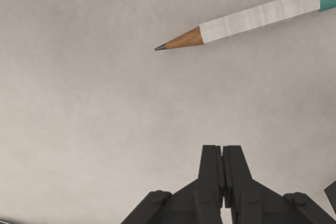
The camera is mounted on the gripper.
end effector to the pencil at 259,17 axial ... 1.7 inches
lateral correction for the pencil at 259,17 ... right
